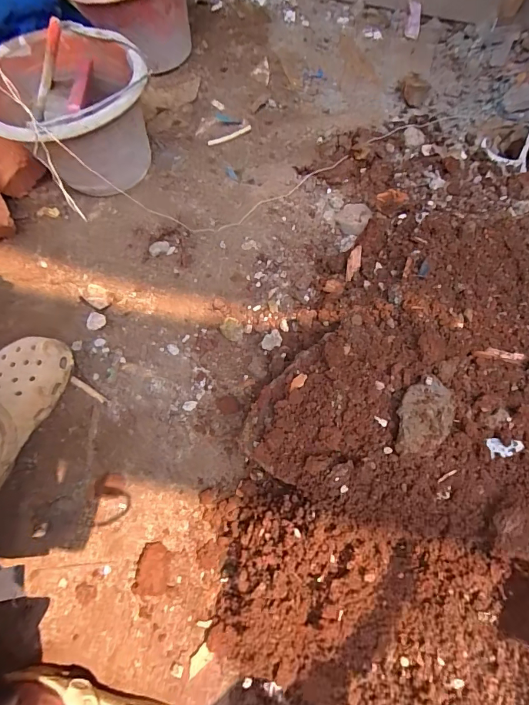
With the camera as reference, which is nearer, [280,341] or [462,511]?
[462,511]

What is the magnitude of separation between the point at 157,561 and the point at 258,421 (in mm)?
210

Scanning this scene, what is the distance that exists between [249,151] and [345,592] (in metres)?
0.72

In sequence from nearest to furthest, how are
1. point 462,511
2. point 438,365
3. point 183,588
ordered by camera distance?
point 462,511 → point 438,365 → point 183,588

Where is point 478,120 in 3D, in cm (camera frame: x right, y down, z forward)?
(40.8, -44.0, 70.7)

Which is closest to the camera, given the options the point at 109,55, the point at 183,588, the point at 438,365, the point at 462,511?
the point at 462,511

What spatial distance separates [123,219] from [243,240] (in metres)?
0.22

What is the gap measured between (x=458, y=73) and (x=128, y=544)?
98.9cm

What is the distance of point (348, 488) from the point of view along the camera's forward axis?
1.272 feet

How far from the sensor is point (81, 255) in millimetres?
740

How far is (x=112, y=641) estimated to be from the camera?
1.632 feet

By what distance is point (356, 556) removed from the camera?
360 mm

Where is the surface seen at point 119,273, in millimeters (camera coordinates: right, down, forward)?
(-227, -129, 717)

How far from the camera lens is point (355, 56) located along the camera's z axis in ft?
2.68

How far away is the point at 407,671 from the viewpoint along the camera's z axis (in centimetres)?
34.9

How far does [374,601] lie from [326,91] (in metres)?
0.89

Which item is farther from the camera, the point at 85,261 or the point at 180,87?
the point at 180,87

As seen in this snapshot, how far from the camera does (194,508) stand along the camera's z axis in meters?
0.53

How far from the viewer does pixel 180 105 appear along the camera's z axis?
0.83 metres

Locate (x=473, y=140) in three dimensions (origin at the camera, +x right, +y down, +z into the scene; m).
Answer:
(0.387, -0.390, 0.685)

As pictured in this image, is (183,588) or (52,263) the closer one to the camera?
(183,588)

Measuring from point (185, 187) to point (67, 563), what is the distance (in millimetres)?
597

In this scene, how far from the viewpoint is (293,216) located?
0.69 m
